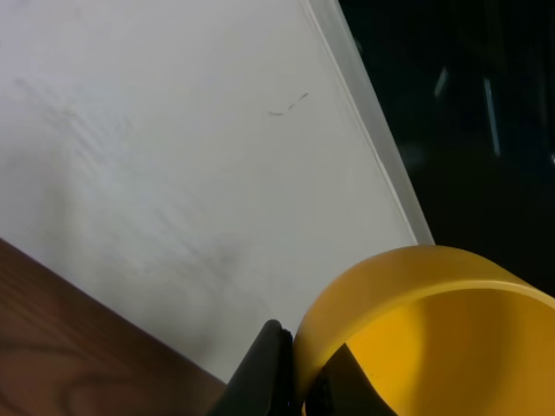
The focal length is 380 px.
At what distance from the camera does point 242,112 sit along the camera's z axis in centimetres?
31.6

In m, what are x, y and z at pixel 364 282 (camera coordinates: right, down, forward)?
(0.020, 0.017, 0.085)

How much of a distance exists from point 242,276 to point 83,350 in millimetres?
179

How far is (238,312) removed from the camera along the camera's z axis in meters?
0.487

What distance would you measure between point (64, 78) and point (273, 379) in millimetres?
302

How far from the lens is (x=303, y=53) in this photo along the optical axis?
0.290 meters

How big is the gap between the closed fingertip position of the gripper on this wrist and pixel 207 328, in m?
0.437

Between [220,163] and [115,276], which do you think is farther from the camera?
[115,276]

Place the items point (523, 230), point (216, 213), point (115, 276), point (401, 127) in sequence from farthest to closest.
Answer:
1. point (523, 230)
2. point (401, 127)
3. point (115, 276)
4. point (216, 213)

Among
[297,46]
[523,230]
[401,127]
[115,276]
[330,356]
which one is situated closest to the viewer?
[330,356]

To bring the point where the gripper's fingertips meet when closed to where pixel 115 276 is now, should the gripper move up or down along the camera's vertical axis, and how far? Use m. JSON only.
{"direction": "down", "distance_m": 0.042}

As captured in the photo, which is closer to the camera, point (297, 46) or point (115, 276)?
point (297, 46)

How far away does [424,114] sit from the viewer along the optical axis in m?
0.470

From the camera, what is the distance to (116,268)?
0.417m

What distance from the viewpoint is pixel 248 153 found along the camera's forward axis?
1.115 feet

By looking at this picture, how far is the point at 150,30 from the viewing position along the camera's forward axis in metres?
0.272

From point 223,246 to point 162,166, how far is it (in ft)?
0.372

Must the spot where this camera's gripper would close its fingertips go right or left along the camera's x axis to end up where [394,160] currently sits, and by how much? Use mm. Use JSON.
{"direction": "right", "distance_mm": 117}

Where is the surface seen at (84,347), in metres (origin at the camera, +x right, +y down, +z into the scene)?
(-0.201, 0.146, 0.403)

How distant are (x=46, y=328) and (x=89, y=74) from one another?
0.813 feet

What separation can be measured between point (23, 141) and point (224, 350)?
14.41 inches

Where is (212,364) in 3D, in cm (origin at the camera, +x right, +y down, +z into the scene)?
(-9.6, 23.1, 55.9)

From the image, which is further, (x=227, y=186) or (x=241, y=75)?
(x=227, y=186)

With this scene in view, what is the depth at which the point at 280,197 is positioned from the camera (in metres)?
0.374

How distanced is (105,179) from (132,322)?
216 millimetres

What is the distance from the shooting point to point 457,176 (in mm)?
533

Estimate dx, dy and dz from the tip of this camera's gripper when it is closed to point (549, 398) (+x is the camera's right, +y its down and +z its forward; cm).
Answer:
(7.1, 2.0, 0.5)
